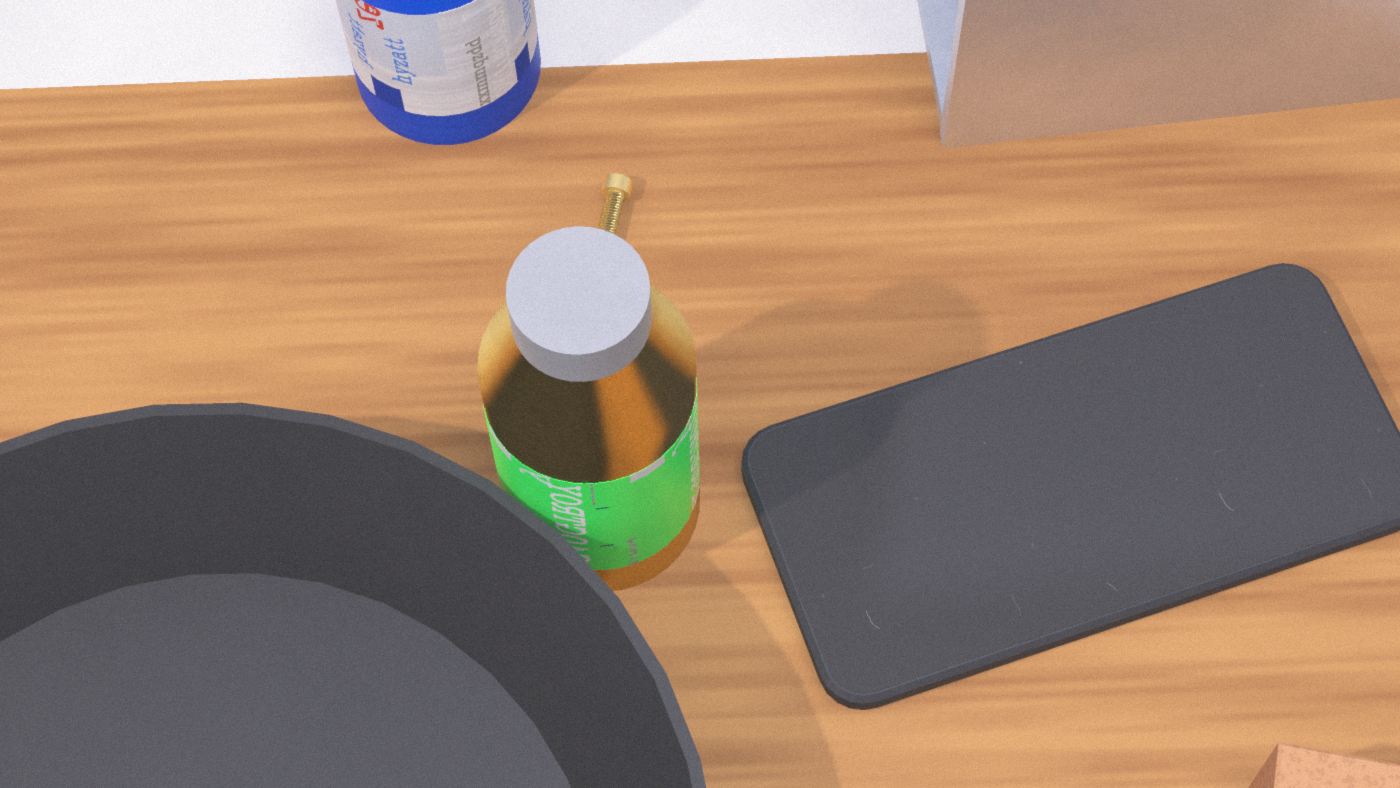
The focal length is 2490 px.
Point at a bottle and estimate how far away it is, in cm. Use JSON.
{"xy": [595, 403], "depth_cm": 52.8}
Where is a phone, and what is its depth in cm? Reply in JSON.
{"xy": [1074, 484], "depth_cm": 61.1}
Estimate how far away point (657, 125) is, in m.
0.666
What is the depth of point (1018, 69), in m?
0.630
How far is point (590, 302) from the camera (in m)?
0.515
